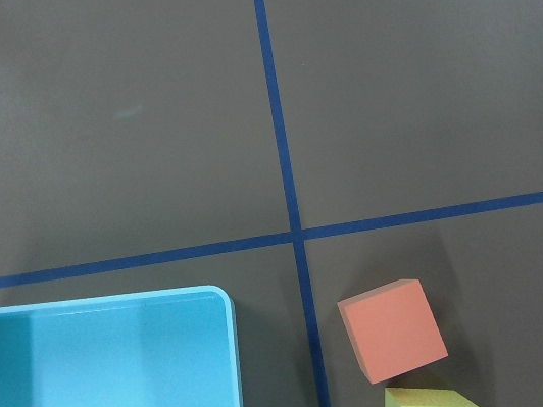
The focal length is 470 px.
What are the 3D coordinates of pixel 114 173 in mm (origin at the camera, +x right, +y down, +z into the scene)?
(-150, -28, 455)

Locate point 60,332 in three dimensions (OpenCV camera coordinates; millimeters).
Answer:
(-192, 117, 437)

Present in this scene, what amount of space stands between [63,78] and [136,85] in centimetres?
7.3

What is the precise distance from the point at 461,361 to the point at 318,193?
197 mm

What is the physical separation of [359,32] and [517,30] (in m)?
0.157

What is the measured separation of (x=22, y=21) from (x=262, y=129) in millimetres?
270

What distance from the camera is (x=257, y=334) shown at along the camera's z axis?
17.02 inches

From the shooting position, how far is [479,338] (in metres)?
0.426

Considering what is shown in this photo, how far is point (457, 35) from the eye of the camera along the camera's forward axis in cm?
46.3

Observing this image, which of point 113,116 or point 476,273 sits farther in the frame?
point 113,116

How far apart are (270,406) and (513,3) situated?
0.454m

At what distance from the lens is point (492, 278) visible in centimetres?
43.2

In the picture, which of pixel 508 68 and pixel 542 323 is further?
pixel 508 68

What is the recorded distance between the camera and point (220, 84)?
0.464 meters

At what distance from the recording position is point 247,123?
0.458m

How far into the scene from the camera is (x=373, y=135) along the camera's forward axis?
0.453 meters

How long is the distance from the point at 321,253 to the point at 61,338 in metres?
0.249

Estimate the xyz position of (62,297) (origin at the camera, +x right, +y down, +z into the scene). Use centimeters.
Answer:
(-19.2, 8.7, 44.2)

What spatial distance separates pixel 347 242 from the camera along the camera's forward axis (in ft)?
1.445

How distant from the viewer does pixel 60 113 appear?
0.465 meters
